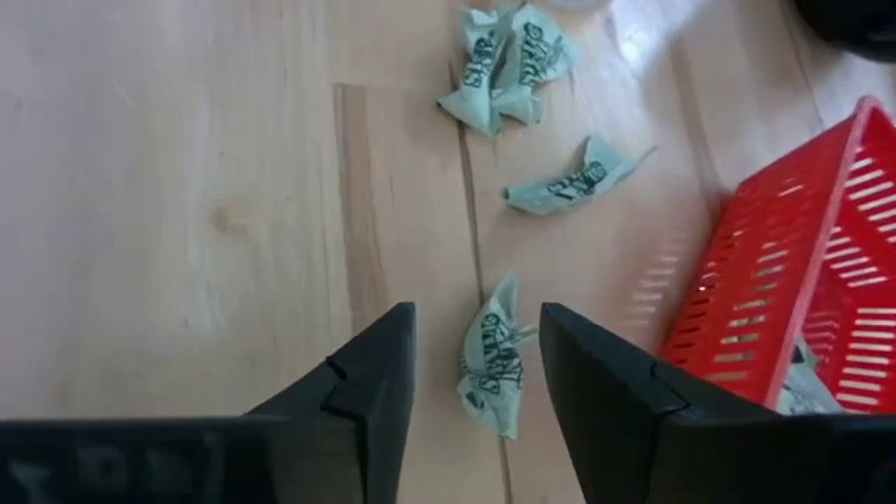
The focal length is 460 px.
(1) quick one: in the image, would the pale green-and-white wrapper at <490, 389> go down or up to get to the red basket at <794, 277>?
Solution: up
(2) Is it true that advancing the gripper 40 mm would make its fingertips overshoot the pale green-and-white wrapper at <490, 389>? (Y/N)
Solution: Y
(3) Moving the red basket at <794, 277> horizontally to reach the pale green-and-white wrapper at <490, 389>: right or left?
Solution: left
